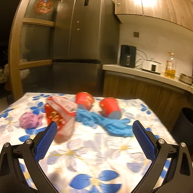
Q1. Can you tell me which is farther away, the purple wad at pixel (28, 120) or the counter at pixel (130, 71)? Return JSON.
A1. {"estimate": "counter"}

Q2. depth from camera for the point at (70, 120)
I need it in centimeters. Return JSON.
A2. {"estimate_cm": 21.1}

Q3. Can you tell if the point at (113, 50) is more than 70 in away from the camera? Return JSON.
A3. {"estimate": false}

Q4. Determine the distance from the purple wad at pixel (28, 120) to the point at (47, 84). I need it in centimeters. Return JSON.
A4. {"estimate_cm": 120.8}

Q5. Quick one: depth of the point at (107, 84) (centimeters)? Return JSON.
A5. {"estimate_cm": 98.1}

